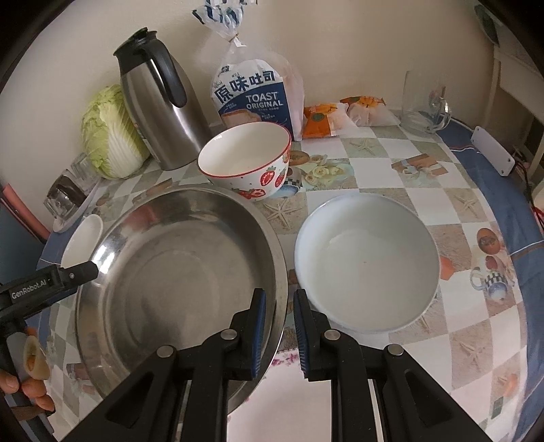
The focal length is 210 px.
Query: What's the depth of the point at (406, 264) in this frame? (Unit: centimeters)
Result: approximately 14.7 cm
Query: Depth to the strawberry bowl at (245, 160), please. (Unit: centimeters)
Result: approximately 28.0 cm
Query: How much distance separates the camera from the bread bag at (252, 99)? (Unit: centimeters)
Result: approximately 25.1 cm
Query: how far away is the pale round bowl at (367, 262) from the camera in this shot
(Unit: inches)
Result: approximately 6.5 in
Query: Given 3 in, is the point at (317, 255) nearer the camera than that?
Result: no
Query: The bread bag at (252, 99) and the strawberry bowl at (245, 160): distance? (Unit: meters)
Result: approximately 0.095 m
